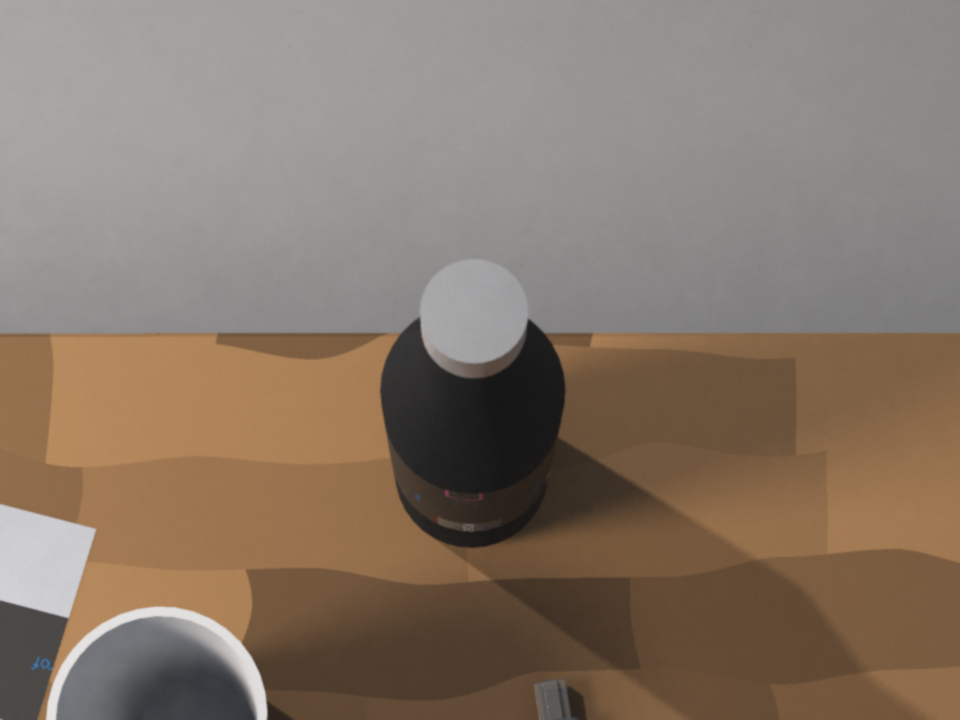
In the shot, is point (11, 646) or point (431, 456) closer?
point (431, 456)

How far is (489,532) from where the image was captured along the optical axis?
72.6cm

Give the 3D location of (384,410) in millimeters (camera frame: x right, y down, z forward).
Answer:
(-31, 16, 627)

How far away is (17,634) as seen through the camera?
74.7 centimetres

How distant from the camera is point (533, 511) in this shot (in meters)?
0.744

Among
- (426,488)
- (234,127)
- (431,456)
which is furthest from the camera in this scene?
(234,127)

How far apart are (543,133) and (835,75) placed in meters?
0.235

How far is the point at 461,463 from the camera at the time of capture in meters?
0.615

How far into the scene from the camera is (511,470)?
0.623m

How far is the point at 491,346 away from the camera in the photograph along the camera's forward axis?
0.538m

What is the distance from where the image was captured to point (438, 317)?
1.771 feet

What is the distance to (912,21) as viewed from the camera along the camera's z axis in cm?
154.5

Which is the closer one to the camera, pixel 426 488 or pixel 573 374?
pixel 426 488

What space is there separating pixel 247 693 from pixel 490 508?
0.117 m

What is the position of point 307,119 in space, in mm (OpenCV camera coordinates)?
(-134, -187, 1521)

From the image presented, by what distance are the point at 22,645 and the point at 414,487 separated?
18.0 centimetres

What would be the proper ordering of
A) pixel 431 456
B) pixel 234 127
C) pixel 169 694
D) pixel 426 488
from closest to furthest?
pixel 431 456
pixel 426 488
pixel 169 694
pixel 234 127

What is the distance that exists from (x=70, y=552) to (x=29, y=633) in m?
0.034

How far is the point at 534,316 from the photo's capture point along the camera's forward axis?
1.482m

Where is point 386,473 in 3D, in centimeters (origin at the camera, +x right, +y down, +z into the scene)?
(-3.7, 4.4, 76.4)

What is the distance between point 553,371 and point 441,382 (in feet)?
0.197

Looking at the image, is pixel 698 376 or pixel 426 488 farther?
pixel 698 376

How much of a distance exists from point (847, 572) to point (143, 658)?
0.887 ft
